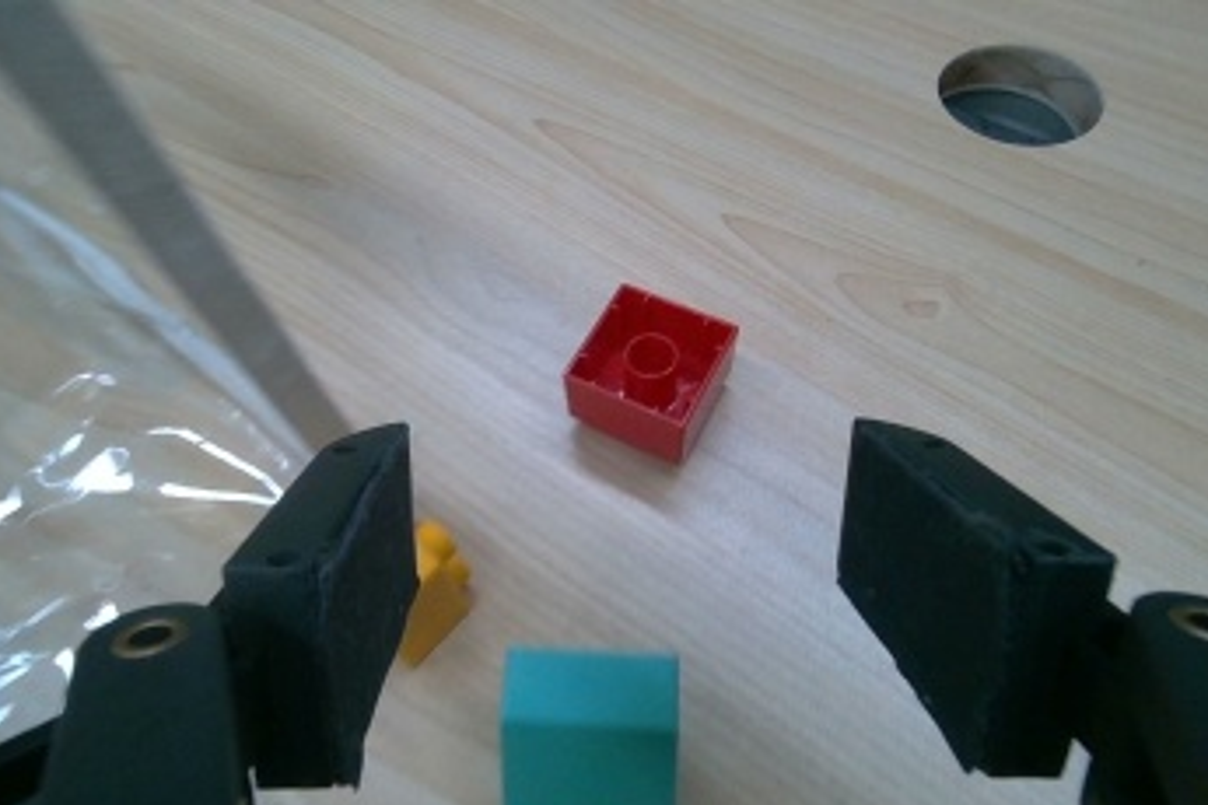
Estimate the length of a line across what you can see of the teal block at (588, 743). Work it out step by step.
Actual size ~ 3.1 cm
Edge pixels: (502, 743), (677, 743)
Size in the image = 677 - 502 = 175 px
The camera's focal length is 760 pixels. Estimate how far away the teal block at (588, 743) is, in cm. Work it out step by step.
Distance from the camera = focal length * actual size / size in the image = 760 * 3.1 / 175 = 13.5 cm
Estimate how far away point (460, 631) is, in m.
0.173
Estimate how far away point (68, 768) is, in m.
0.052
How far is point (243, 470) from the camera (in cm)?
19.8
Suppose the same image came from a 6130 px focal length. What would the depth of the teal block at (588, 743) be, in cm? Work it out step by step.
Distance from the camera = focal length * actual size / size in the image = 6130 * 3.1 / 175 = 108.6 cm
